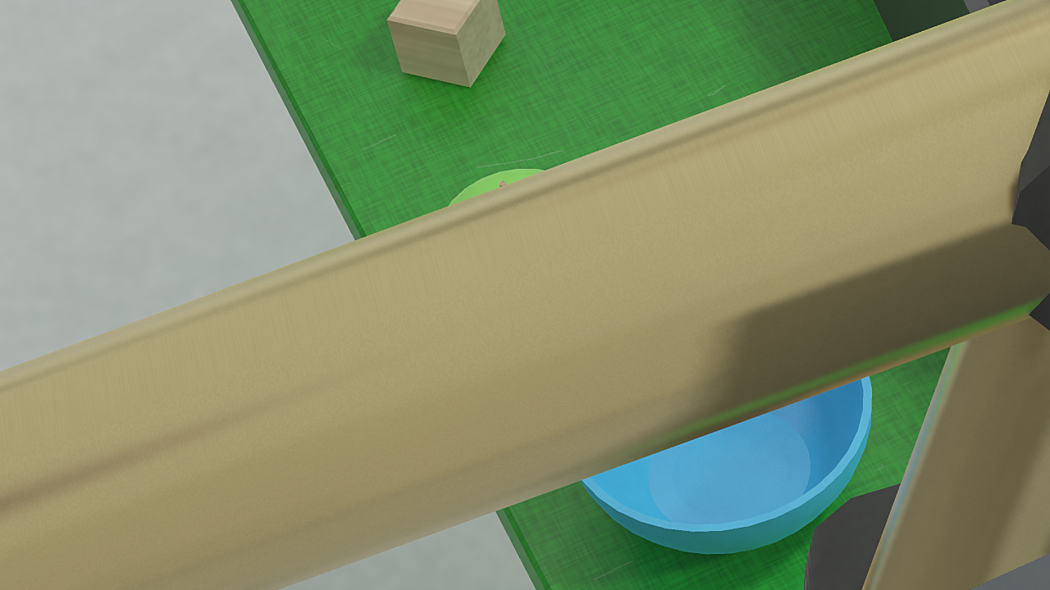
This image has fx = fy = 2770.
**Does the surface at (823, 561) appear deeper in the image than the block seen at (446, 38)? True or false?**
false

**For this image, determine the depth of the surface at (710, 516). [cm]**
98.9cm

**The surface at (276, 106) is less than 200cm from camera, true? True or false?**
false

**From where this photo was taken, how far away is the surface at (914, 574)? [cm]**
62.9cm

**How far away does the surface at (879, 31) sit from the point where this was shot? [cm]**
114.3cm

**Between the block seen at (446, 38) and the surface at (245, 478), how far is it? [cm]**
65.3cm

**So how far away from us is the surface at (379, 396) in this picture? [cm]**
50.5cm

